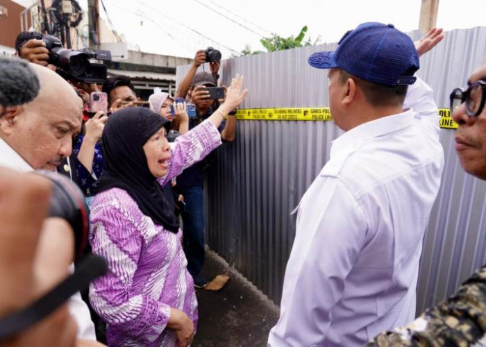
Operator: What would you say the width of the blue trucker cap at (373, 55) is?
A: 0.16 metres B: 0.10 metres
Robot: A
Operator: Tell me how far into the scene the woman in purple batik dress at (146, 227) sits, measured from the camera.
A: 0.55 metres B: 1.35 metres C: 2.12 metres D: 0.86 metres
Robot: B
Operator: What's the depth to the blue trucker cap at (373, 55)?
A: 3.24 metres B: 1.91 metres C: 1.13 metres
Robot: C
